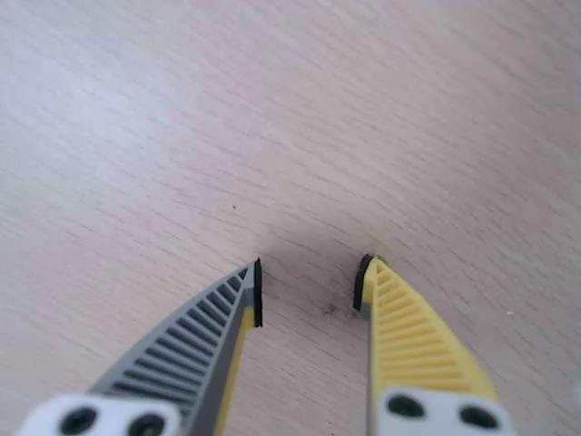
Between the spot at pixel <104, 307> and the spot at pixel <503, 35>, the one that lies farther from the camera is the spot at pixel <104, 307>.
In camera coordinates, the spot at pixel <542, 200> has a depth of 0.113 m.
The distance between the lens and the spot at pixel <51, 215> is 0.122 m.
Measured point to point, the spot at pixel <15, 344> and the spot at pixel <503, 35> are 0.172 m apart.
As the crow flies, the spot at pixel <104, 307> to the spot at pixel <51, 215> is 0.033 m.
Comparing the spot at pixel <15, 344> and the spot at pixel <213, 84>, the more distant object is the spot at pixel <15, 344>.
